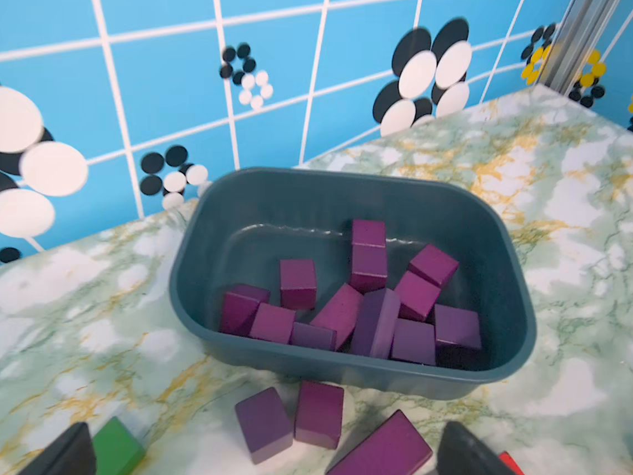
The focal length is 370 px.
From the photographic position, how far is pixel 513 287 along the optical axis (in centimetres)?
28.4

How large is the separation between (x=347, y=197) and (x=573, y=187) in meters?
0.265

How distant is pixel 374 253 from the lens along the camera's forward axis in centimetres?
33.2

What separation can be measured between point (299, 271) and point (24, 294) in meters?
0.255

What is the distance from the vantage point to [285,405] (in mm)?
275

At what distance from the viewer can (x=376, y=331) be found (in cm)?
27.7

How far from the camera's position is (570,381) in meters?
0.310

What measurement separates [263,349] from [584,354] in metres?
0.254

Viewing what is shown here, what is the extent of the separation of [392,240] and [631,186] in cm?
27.9

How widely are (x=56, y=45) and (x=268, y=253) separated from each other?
0.783 feet

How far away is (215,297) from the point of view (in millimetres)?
322

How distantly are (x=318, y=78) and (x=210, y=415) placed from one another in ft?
1.078

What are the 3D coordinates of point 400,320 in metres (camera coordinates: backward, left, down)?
(-0.291, -0.059, 0.057)

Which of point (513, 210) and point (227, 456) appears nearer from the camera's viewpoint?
point (227, 456)

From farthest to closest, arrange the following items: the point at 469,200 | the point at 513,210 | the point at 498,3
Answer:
the point at 498,3 → the point at 513,210 → the point at 469,200

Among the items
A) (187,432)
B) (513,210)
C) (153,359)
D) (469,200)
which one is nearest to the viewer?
(187,432)

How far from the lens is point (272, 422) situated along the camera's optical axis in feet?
0.787

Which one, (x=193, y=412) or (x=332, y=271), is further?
(x=332, y=271)

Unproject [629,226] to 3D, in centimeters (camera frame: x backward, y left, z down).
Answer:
(-42.0, -29.9, -1.0)

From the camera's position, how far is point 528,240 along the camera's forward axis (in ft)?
1.307

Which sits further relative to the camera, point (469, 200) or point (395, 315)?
point (469, 200)

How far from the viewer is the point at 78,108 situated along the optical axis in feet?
0.959

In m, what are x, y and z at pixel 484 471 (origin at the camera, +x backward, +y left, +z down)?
(-0.084, -0.033, 0.045)
